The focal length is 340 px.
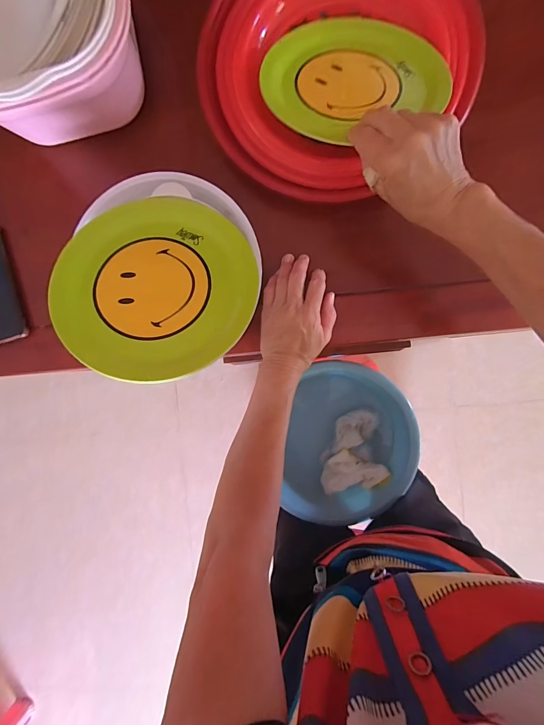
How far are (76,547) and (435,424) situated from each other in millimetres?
1453

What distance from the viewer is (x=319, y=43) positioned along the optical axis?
0.381 m

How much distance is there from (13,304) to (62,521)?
1.228m

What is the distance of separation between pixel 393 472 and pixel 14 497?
146.4cm

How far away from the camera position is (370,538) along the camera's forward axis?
0.448m

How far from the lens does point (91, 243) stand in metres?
0.337

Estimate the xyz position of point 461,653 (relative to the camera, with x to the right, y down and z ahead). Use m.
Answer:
(0.124, 0.190, 0.221)

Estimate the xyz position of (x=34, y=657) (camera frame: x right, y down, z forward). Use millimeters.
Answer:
(-950, 1185, 1359)

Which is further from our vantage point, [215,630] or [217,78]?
[217,78]

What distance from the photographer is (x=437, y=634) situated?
0.237 meters

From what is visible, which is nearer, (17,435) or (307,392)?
(307,392)

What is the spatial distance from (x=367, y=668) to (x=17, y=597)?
175.6 cm

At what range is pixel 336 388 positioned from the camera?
757 mm

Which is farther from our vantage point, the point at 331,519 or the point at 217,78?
the point at 331,519

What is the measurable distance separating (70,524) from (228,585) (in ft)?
4.698

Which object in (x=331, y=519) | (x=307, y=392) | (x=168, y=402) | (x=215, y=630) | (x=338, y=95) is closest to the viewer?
(x=215, y=630)

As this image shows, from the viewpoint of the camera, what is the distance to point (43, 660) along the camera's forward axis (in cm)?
136.0

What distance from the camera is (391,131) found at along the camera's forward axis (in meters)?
0.285

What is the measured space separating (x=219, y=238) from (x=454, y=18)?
1.148 ft

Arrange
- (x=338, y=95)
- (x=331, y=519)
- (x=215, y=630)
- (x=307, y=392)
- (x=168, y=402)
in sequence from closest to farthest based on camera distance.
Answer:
(x=215, y=630) < (x=338, y=95) < (x=331, y=519) < (x=307, y=392) < (x=168, y=402)

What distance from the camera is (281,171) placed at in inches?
15.66

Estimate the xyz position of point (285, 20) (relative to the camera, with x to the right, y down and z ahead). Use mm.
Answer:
(15, -369, 365)

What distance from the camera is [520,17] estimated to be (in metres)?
0.467
